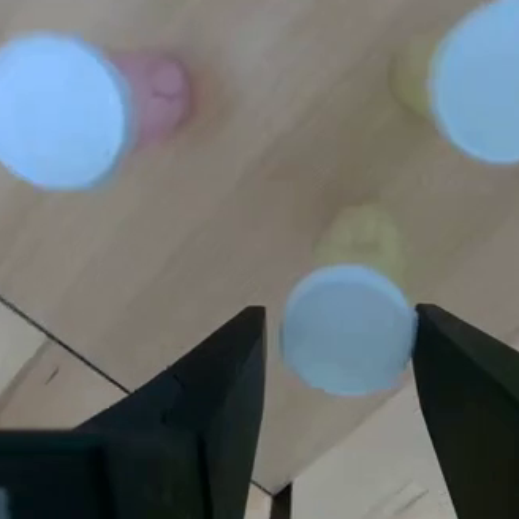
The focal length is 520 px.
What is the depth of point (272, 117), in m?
0.143
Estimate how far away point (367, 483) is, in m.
0.248
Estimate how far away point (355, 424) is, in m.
0.181
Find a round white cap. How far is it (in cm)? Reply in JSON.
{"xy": [347, 331], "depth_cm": 9.6}
